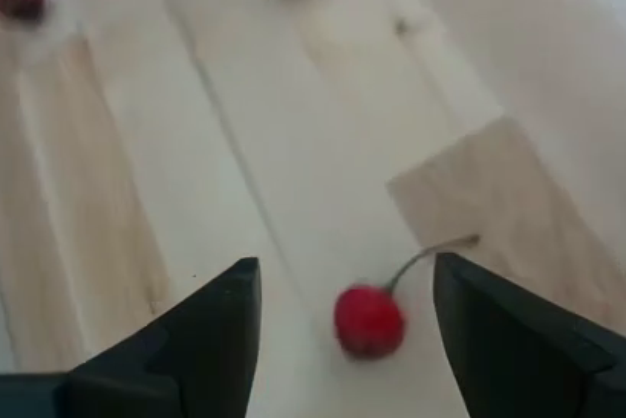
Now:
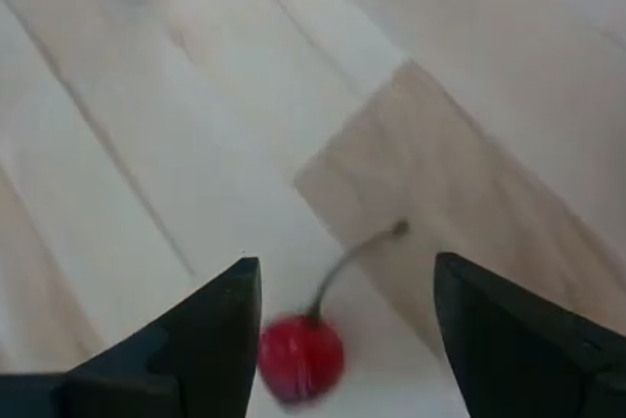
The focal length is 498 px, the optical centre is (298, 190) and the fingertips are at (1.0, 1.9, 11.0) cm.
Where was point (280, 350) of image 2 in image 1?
[356, 313]
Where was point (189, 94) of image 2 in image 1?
[311, 97]
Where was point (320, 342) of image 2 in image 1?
[391, 313]
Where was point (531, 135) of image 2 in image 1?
[592, 194]
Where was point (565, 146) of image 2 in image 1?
[616, 208]
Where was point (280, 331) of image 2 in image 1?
[358, 298]
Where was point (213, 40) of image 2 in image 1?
[343, 60]
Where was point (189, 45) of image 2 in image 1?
[321, 59]
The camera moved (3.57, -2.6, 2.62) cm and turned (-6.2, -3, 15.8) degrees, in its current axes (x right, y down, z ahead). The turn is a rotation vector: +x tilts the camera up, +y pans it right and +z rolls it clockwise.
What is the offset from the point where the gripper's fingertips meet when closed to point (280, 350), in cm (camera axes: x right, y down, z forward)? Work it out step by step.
Same point in image 1: (356, 313)
Lens distortion: small
Without the rotation = (356, 313) rotated by (6.2, 3, -15.8) degrees = (405, 235)
Disparity in x = 405 - 280 = 125 px
Pixels from centre = 405 - 298 = 107 px
Depth = (focal length * move right - pixels from centre * move ahead) / disparity = (498 * 3.57 - 107 * 2.62) / 125 = (1777.86 - 280.34) / 125 = 1497.52 / 125 = 12.0 cm
Right of the camera = (x - centre x) * depth / focal length = (280 - 298) * 12.0 / 498 = -0.4 cm
Down from the camera = (y - centre y) * depth / focal length = (350 - 190) * 12.0 / 498 = 3.9 cm
Offset = (right, down, depth) - fingertips = (-0.4, 3.9, 12.0) - (1.0, 1.9, 11.0) = (-1.4, 2.0, 1.0) cm
Would the fingertips close on that exact spot? no
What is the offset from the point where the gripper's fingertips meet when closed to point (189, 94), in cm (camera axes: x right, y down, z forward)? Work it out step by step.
Same point in image 1: (311, 97)
Lens distortion: small
Without the rotation = (311, 97) rotated by (6.2, 3, -15.8) degrees = (303, 37)
Disparity in x = 303 - 189 = 114 px
Pixels from centre = 303 - 298 = 5 px
Depth = (focal length * move right - pixels from centre * move ahead) / disparity = (498 * 3.57 - 5 * 2.62) / 114 = (1777.86 - 13.1) / 114 = 1764.76 / 114 = 15.5 cm
Right of the camera = (x - centre x) * depth / focal length = (189 - 298) * 15.5 / 498 = -3.4 cm
Down from the camera = (y - centre y) * depth / focal length = (94 - 190) * 15.5 / 498 = -3.0 cm
Offset = (right, down, depth) - fingertips = (-3.4, -3.0, 15.5) - (1.0, 1.9, 11.0) = (-4.4, -4.9, 4.5) cm
Would the fingertips close on that exact spot? no
